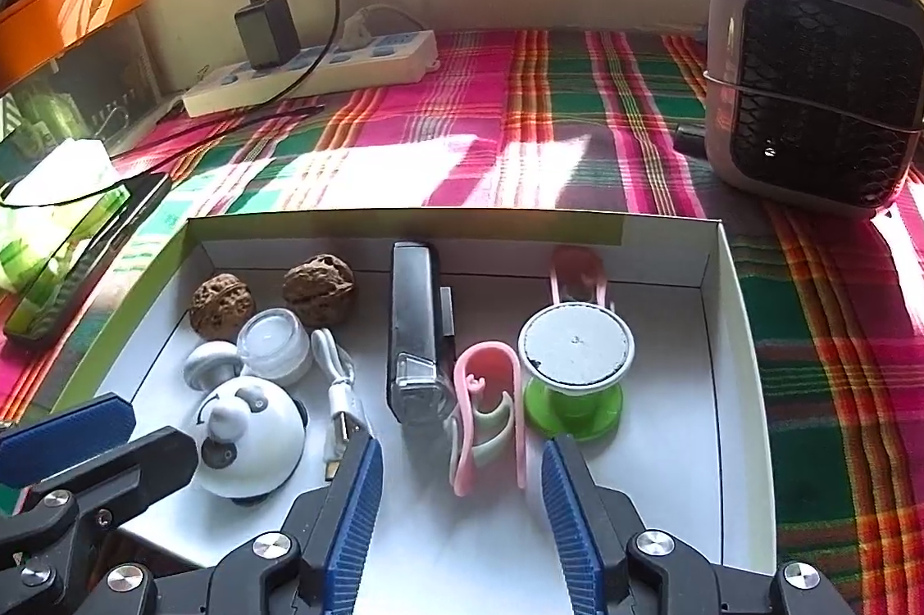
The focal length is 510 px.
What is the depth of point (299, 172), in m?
0.302
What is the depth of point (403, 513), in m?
0.150
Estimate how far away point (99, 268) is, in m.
0.266
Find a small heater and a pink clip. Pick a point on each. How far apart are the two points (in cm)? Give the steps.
Small heater: at (822, 47), depth ≈ 15.2 cm
Pink clip: at (485, 373), depth ≈ 16.4 cm
Difference in the image plane ≈ 20.3 cm
Depth difference = 16.4 − 15.2 = 1.2 cm
Total distance = √(difference in the image plane² + depth difference²) = √(20.3² + 1.2²) = 20.3 cm
